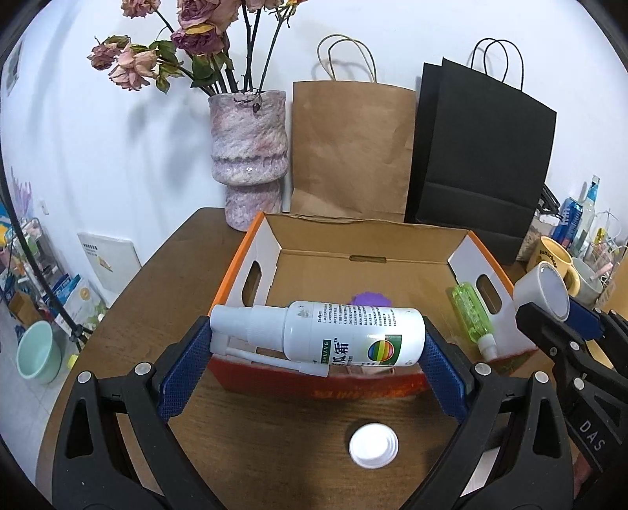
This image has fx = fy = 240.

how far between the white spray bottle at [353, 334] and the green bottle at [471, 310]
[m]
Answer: About 0.243 m.
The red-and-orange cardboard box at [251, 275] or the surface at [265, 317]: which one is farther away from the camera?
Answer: The red-and-orange cardboard box at [251, 275].
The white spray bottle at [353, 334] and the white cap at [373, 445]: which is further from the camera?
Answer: The white cap.
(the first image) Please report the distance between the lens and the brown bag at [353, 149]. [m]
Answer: About 0.357 m.
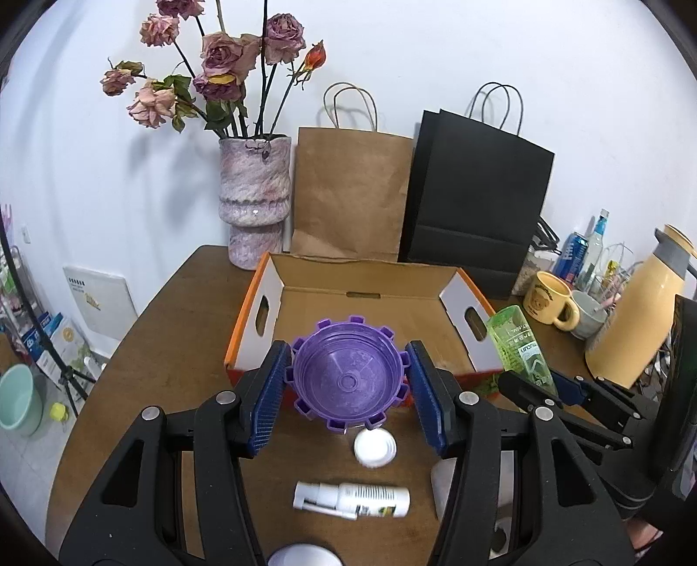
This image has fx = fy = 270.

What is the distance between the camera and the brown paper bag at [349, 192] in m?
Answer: About 0.448 m.
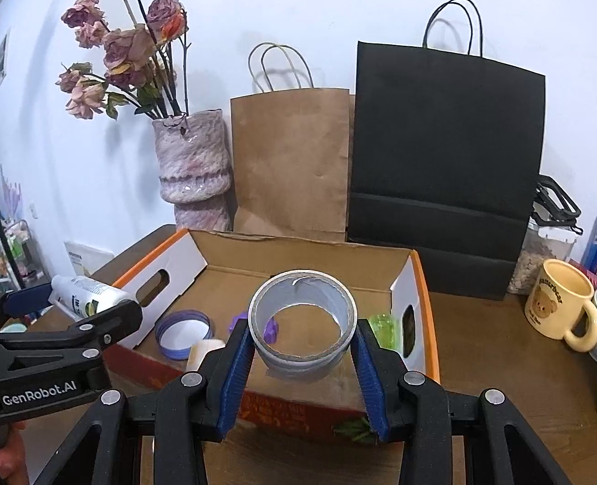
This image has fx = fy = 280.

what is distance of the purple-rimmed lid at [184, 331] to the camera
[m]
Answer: About 0.300 m.
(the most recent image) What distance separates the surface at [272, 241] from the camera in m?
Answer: About 0.375 m.
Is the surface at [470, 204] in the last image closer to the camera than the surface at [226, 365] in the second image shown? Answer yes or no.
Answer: No.
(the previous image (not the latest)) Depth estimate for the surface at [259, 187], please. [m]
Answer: About 0.385 m.
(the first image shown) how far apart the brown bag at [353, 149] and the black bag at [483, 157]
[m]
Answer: About 0.211 m.
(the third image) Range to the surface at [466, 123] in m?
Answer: About 0.268 m.
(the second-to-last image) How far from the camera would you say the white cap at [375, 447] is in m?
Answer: About 0.216 m.
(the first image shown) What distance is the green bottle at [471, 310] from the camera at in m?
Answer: About 0.247 m.
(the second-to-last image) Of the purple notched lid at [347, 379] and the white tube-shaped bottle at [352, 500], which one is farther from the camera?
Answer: The white tube-shaped bottle.
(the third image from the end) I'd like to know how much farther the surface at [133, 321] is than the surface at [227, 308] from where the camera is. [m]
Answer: About 0.132 m.
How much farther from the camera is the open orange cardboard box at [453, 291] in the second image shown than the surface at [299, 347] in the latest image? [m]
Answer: 0.152 m.
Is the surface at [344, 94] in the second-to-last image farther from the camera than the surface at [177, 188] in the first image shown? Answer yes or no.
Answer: No.
